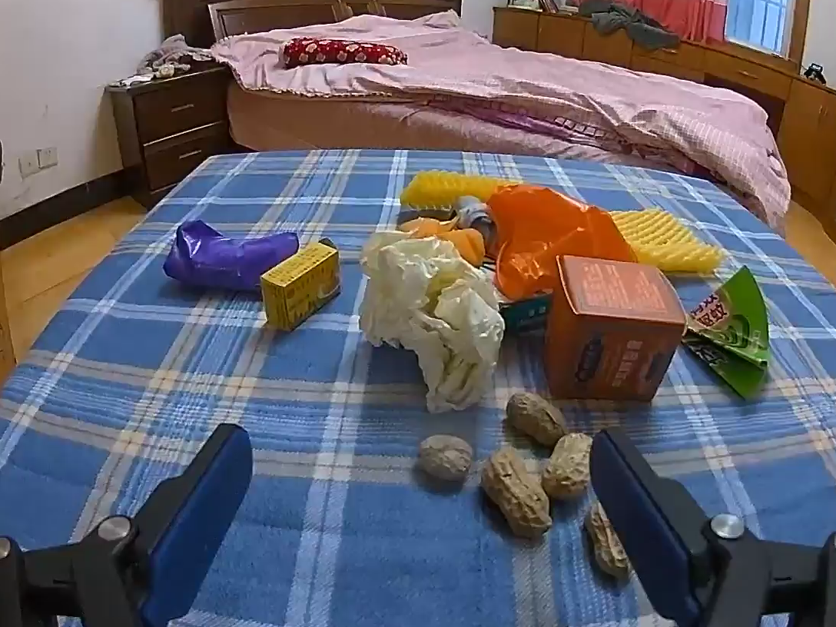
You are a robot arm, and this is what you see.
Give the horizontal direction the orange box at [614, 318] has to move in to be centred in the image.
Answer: left
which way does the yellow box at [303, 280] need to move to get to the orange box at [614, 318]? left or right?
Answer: right
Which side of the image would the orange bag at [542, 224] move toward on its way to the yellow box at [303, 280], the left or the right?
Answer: left
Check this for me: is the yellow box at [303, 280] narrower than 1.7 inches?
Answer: yes
